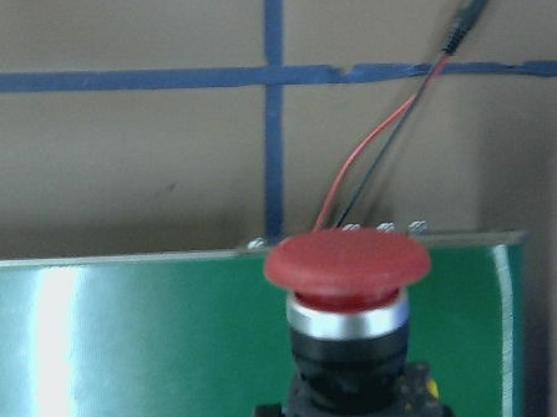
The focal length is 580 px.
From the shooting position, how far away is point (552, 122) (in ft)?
0.991

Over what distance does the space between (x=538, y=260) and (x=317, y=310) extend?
0.212m

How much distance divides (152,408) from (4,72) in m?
0.195

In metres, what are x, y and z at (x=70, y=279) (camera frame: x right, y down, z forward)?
(-0.089, 0.031, 0.252)

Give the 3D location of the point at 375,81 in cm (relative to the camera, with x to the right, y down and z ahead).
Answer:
(5.1, -6.7, 30.7)

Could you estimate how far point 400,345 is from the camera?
0.142 m

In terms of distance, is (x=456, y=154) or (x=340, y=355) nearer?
(x=340, y=355)

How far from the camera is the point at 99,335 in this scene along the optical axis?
0.252 metres

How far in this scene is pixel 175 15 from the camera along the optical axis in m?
0.312

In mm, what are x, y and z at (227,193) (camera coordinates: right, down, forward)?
(-27, -8, 314)

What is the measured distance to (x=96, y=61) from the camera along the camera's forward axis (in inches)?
12.44

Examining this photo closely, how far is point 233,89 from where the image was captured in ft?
1.023

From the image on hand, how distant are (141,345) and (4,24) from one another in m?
0.191

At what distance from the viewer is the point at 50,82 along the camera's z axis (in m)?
0.318

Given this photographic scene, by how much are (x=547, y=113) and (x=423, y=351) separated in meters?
0.149

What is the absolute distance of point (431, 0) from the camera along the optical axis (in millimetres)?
303

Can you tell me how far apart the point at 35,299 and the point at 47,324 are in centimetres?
1.2

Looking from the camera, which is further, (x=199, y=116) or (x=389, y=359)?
(x=199, y=116)

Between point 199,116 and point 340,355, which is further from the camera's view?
point 199,116

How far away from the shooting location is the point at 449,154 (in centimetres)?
30.6

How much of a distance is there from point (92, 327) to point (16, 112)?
137 millimetres
